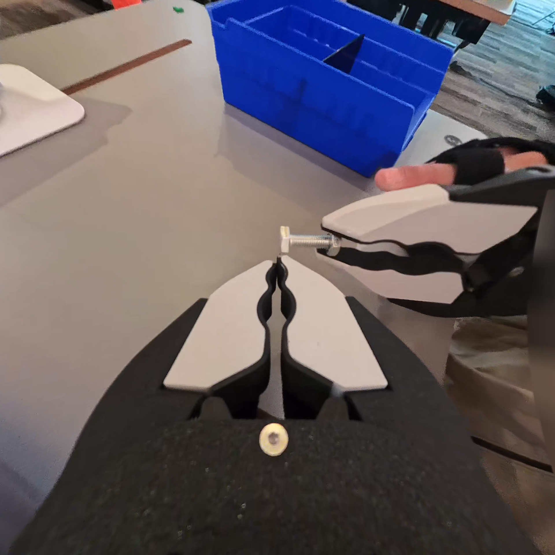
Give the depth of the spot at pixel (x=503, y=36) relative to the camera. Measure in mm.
Roughly 3099 millimeters

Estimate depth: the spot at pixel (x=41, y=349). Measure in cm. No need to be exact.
Roughly 19 centimeters

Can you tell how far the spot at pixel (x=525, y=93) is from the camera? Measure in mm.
Roughly 2395 millimeters

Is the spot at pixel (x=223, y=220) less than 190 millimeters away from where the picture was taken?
No

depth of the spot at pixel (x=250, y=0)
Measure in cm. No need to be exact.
Roughly 32 centimeters

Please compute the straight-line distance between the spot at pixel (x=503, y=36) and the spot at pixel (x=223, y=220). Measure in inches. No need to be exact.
Roughly 206 inches

